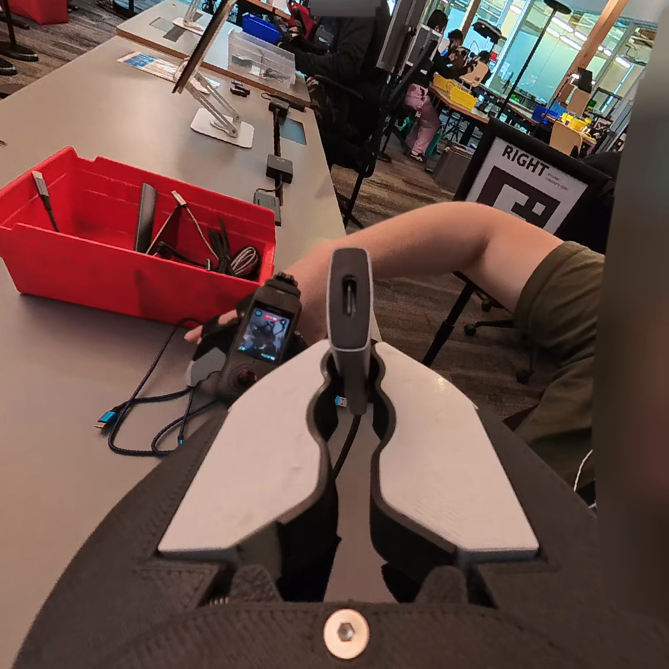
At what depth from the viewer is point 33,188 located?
1.619 ft

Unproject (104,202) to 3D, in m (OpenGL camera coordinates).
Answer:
(-0.333, 0.188, -0.604)

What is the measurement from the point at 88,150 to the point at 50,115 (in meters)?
0.155

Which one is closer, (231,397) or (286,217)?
(231,397)

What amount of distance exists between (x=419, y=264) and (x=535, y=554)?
44.1 cm

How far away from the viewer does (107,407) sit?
0.402m

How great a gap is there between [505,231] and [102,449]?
19.69 inches

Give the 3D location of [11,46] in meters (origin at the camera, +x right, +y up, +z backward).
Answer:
(-2.148, 1.911, -2.919)

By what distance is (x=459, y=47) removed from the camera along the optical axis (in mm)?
4380

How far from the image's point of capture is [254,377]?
306 millimetres

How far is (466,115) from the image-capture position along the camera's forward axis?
399.5 cm

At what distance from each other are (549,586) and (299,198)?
1073 millimetres

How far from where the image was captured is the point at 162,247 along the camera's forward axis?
448 millimetres

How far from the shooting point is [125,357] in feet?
1.500

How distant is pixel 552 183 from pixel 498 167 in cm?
11.0

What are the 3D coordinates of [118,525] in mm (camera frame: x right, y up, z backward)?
(-38, -35, -67)

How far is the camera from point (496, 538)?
6.0cm

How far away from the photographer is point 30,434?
35.9cm

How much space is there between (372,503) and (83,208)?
0.681m
